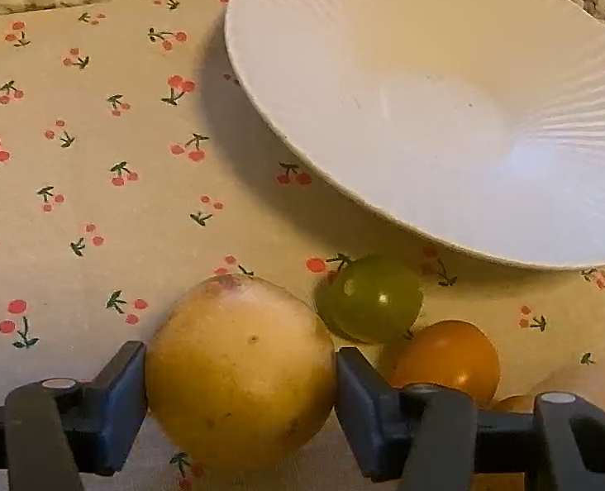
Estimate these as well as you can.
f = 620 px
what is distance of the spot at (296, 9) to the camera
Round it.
10 in
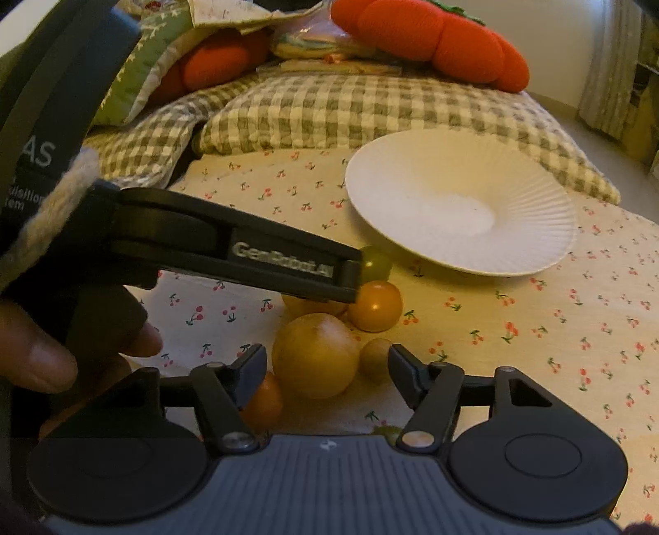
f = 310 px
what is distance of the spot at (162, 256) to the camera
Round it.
3 in
